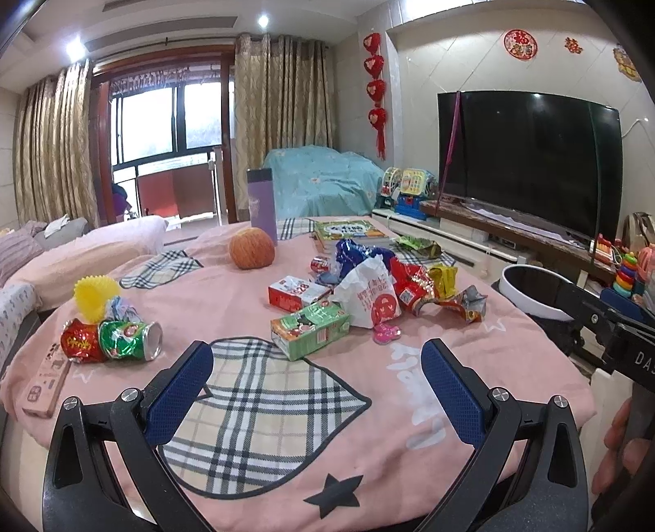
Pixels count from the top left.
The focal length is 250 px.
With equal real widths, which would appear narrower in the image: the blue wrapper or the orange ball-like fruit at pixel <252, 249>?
The orange ball-like fruit.
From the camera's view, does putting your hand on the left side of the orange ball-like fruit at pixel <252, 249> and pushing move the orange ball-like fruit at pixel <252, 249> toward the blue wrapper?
Yes.
